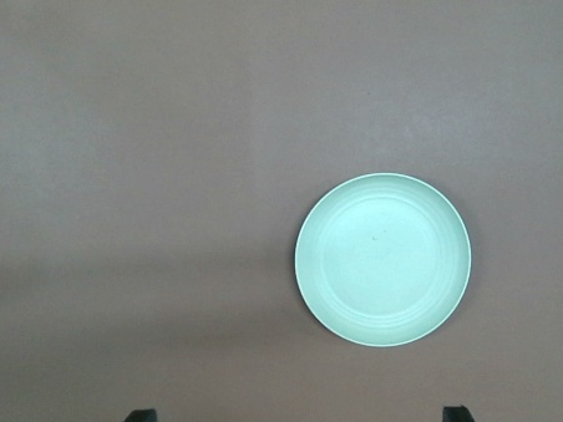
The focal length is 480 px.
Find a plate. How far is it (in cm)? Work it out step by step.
Pixel: (384, 245)
Edge pixels: (295, 259), (470, 259)
Size in the image = 470 - 295 = 175 px
Physical size ~ 22.2 cm
Distance = focal length * physical size / size in the image = 480 * 22.2 / 175 = 60.9 cm
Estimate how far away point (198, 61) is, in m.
0.60
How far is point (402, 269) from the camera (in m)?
0.63
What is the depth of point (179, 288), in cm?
64.0
